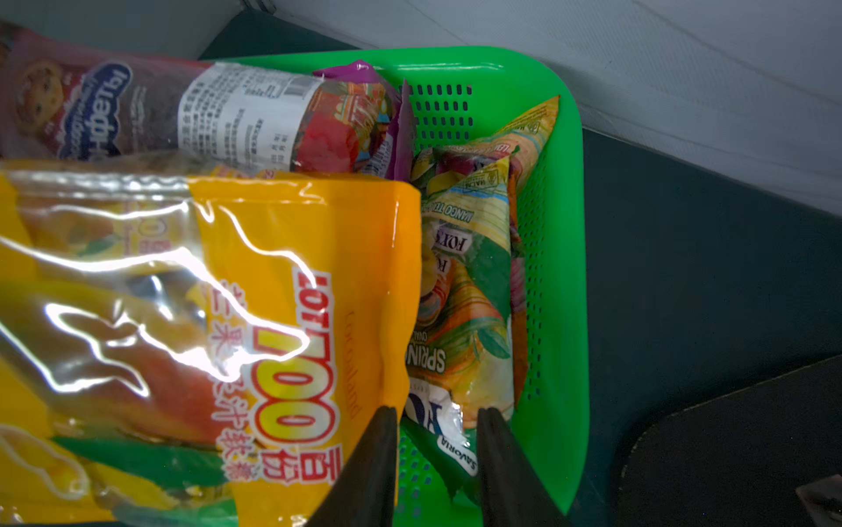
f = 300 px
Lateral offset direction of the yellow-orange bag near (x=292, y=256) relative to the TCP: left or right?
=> left
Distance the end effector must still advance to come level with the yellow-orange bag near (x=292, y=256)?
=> 22 millimeters
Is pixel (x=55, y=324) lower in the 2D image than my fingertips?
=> no
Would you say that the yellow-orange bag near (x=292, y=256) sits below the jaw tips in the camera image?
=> no
